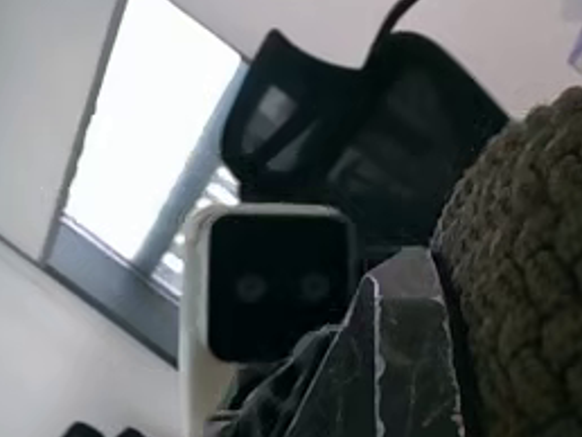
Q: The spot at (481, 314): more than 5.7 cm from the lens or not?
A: yes
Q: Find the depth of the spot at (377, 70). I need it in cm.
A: Approximately 110.2 cm.
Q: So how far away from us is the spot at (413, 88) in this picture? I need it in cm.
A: Close to 109.5 cm.
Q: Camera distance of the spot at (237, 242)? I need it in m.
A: Its depth is about 0.238 m.
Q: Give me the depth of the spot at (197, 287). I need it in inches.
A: 9.4 in from the camera.
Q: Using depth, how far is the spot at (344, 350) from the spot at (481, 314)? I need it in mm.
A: It's about 13 mm.
